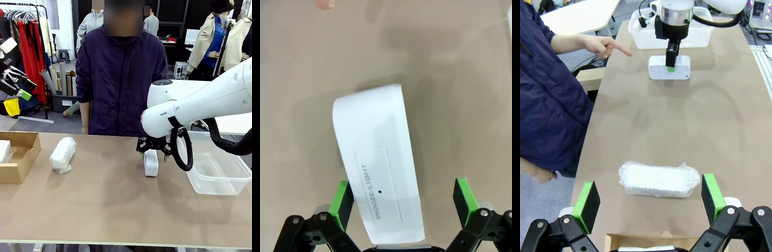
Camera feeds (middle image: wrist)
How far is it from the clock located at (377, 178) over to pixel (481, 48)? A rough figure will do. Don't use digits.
one hundred fifty-nine millimetres
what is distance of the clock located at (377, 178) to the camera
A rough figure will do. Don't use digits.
one hundred twenty-six millimetres
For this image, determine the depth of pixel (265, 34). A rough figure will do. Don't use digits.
one hundred sixty-eight millimetres
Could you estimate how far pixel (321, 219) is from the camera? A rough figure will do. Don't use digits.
ninety-four millimetres
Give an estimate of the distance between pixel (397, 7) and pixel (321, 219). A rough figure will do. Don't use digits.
one hundred eighty-five millimetres
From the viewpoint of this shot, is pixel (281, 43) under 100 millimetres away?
no
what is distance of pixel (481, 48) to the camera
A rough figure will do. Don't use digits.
one hundred sixty-five millimetres
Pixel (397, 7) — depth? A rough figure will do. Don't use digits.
one hundred sixty millimetres
